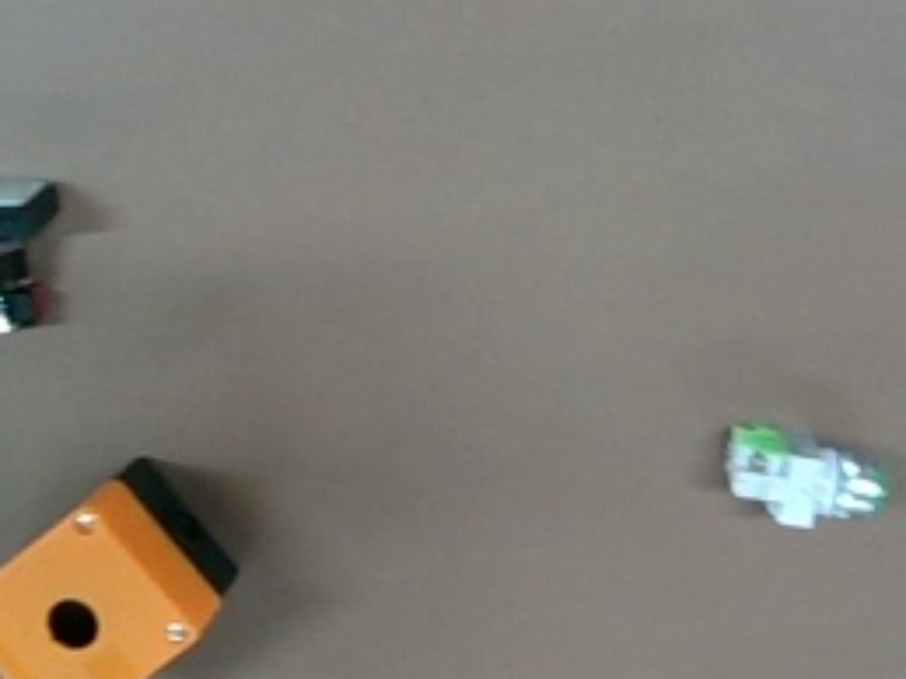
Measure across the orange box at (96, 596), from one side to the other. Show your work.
Actual size: about 7.0 cm
Edge pixels: (47, 534), (156, 671)
Apparent size = sqrt((156 - 47)^2 + (671 - 534)^2) = 175 px
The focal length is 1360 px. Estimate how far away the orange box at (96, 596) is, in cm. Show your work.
Distance from the camera = focal length * actual size / apparent size = 1360 * 7.0 / 175 = 54.4 cm
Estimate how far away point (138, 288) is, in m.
0.586
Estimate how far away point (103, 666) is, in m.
0.544
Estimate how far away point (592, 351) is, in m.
0.583
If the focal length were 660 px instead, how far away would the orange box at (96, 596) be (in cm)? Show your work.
Distance from the camera = focal length * actual size / apparent size = 660 * 7.0 / 175 = 26.4 cm
